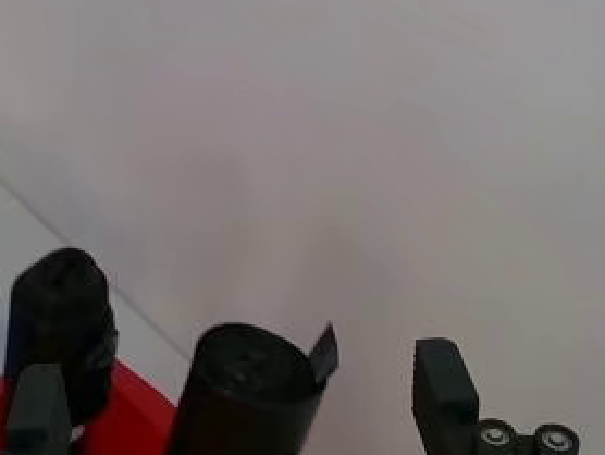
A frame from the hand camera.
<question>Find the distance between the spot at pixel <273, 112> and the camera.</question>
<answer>The photo places the spot at pixel <273, 112> at a depth of 16.7 inches.</answer>
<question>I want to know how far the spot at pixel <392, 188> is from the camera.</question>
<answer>The distance between the lens and the spot at pixel <392, 188> is 15.6 inches.</answer>
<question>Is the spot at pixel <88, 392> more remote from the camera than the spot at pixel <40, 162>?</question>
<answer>no</answer>
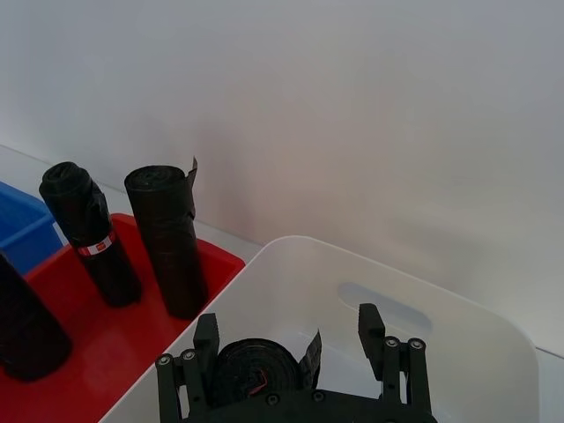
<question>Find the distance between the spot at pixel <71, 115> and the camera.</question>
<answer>The photo places the spot at pixel <71, 115> at a depth of 19.0 inches.</answer>
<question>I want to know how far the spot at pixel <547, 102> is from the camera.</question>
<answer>The distance between the lens and the spot at pixel <547, 102> is 8.5 inches.</answer>
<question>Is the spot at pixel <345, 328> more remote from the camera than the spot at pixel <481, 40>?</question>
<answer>yes</answer>
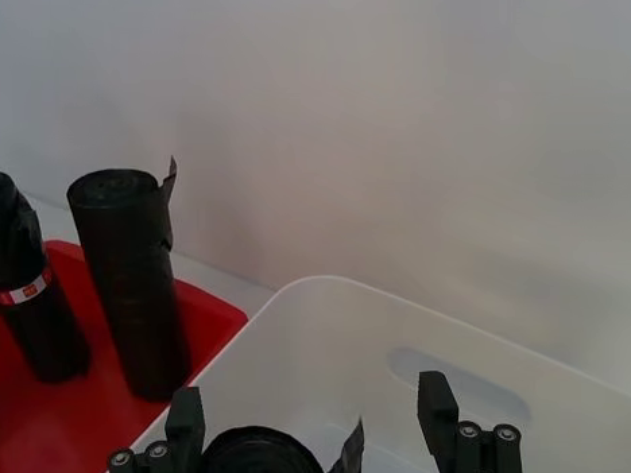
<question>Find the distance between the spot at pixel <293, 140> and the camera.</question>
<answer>The photo places the spot at pixel <293, 140> at a depth of 13.8 inches.</answer>
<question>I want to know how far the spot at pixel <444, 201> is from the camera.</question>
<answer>The distance between the lens and the spot at pixel <444, 201> is 12.8 inches.</answer>
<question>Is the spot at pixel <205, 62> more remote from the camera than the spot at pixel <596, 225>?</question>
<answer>yes</answer>
